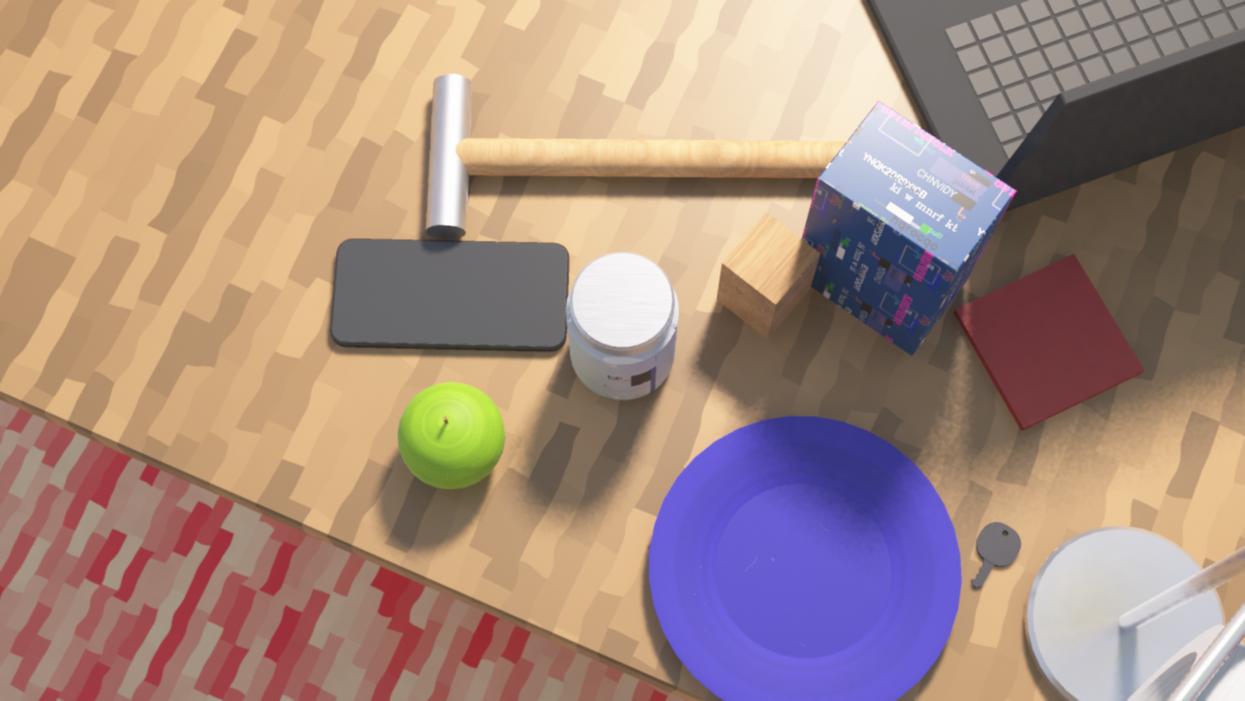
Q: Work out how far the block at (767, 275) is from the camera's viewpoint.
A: 1.042m
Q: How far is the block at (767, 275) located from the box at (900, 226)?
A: 0.113m
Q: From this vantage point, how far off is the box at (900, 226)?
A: 0.956m
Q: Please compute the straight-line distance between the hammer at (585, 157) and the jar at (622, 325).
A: 0.167m
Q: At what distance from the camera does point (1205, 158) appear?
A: 1.139m
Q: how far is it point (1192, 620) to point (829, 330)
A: 0.290m
